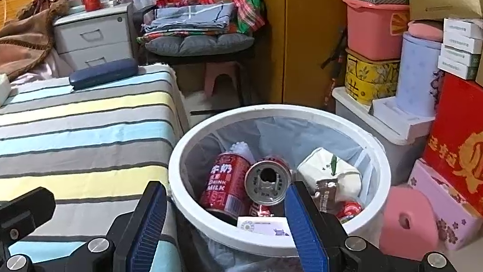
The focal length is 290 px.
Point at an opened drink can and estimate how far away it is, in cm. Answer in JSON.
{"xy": [267, 182], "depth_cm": 28.7}
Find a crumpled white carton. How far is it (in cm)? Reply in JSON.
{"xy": [328, 170], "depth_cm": 33.4}
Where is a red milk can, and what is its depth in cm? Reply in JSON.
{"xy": [224, 184], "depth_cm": 30.5}
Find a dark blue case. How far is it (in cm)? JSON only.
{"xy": [102, 73], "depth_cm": 52.9}
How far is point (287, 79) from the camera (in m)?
1.08
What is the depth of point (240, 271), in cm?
23.3
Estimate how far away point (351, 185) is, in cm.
29.5
